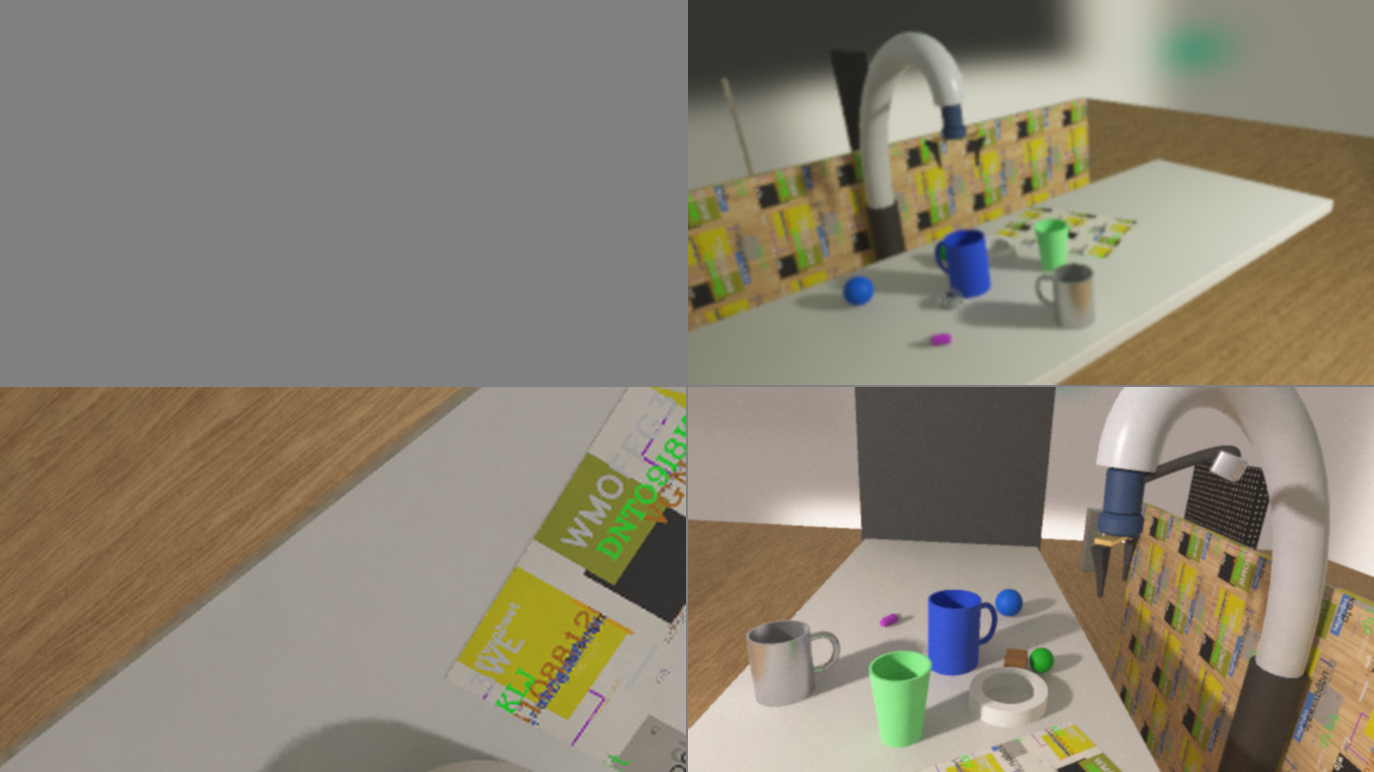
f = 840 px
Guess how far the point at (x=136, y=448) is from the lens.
Approximately 116.3 cm.

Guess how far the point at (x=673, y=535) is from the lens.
Approximately 34.0 cm.

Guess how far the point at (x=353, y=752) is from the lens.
Approximately 35.3 cm.

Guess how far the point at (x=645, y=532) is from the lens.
Approximately 33.9 cm.

